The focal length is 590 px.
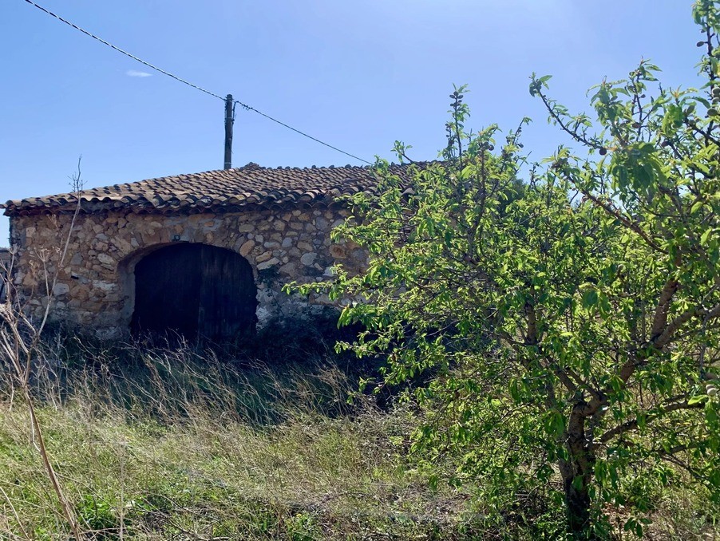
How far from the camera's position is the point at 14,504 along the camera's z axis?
363cm

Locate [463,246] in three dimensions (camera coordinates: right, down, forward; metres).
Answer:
(0.52, -0.12, 2.99)

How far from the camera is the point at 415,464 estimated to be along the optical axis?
4043 millimetres

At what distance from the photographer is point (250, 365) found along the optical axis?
7.21 meters

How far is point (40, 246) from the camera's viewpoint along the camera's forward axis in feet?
30.7

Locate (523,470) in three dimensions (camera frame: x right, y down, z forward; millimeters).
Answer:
(1048, 1284, 3787)

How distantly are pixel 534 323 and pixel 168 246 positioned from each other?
7.67 meters

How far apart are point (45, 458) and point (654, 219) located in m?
2.57

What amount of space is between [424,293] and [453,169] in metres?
0.69

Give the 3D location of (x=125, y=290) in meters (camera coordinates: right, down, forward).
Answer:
(-3.69, 0.32, 9.30)

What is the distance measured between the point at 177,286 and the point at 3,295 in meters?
4.24

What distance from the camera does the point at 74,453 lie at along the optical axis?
4211 mm

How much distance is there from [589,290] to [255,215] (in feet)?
22.1

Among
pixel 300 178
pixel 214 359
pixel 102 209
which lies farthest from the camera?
pixel 300 178

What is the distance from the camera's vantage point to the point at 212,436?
457 centimetres

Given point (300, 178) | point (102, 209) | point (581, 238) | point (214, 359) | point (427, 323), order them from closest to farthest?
point (581, 238) < point (427, 323) < point (214, 359) < point (102, 209) < point (300, 178)

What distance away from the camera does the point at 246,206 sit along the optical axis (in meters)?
8.27

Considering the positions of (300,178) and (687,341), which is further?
(300,178)

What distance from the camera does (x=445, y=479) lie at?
3680mm

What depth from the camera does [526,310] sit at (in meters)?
2.89

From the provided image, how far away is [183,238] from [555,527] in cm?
694

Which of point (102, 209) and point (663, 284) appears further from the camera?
point (102, 209)

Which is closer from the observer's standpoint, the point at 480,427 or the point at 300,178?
the point at 480,427
